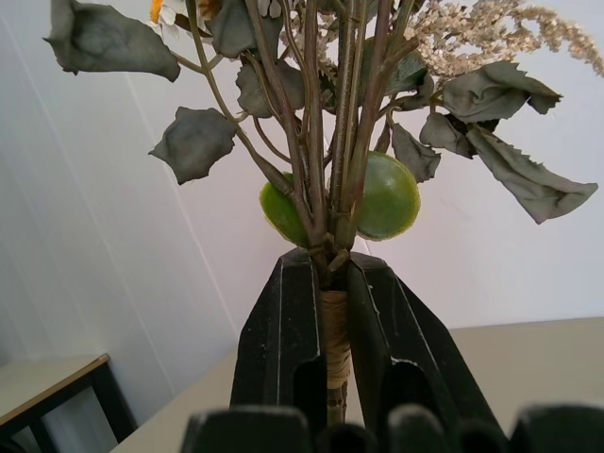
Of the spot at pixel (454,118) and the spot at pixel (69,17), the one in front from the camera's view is the spot at pixel (69,17).
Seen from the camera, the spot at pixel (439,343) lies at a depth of 66 millimetres.
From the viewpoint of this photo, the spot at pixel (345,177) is 94 millimetres away.
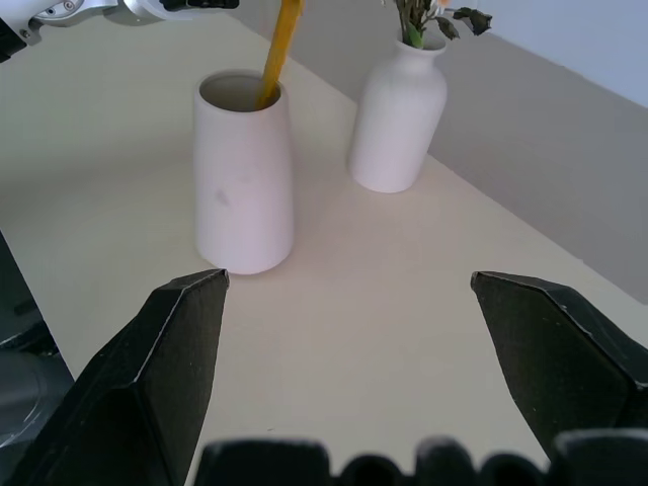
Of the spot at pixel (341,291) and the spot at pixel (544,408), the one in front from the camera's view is the spot at pixel (544,408).
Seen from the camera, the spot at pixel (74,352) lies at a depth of 276 millimetres.
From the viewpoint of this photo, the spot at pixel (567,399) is 69 millimetres away.
